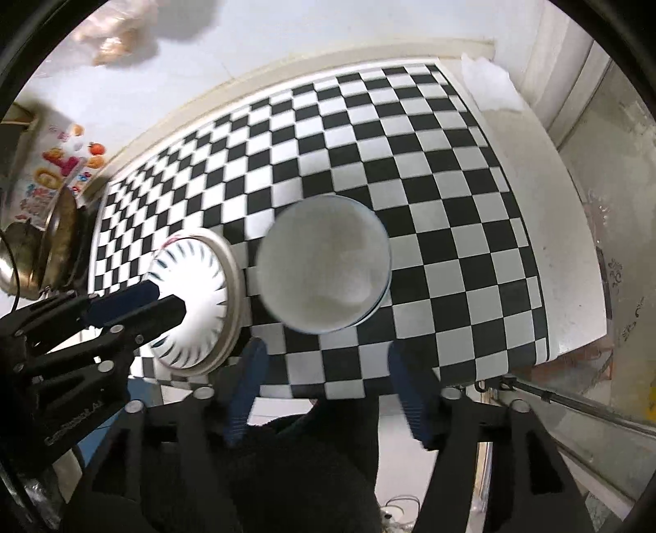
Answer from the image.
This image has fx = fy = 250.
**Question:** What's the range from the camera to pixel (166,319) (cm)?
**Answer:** 13.0 cm

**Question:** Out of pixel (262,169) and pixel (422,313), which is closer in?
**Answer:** Pixel (422,313)

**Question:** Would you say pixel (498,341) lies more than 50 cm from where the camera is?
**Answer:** No

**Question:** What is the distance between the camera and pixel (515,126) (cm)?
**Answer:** 25.4 cm

